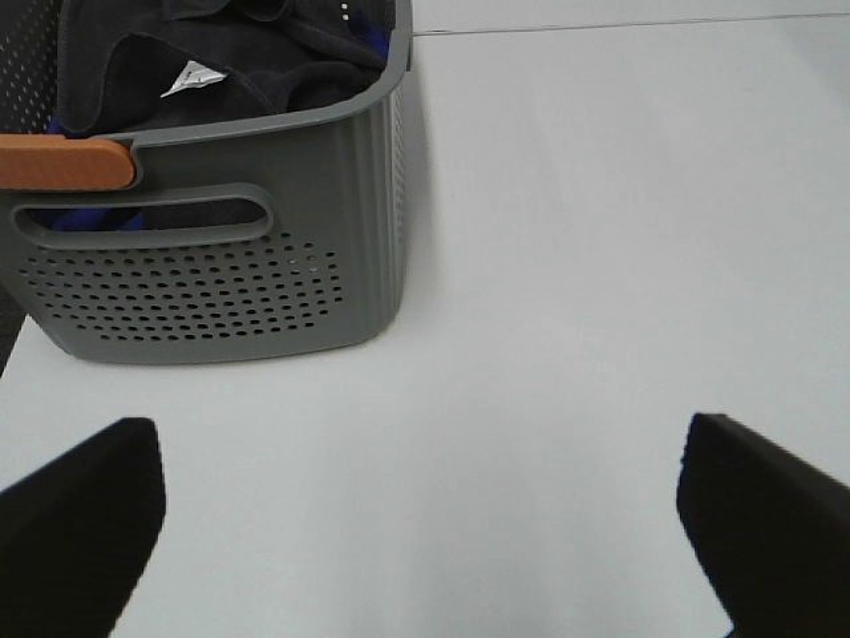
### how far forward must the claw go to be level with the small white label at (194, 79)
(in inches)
13.1 in from the fingertips.

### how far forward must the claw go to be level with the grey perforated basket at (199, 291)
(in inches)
9.5 in from the fingertips.

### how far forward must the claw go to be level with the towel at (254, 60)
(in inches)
15.6 in from the fingertips.

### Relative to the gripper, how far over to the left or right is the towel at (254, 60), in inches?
4.5 in to the left or so.

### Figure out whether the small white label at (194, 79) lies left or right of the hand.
Looks like left.

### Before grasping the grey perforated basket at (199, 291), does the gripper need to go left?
yes

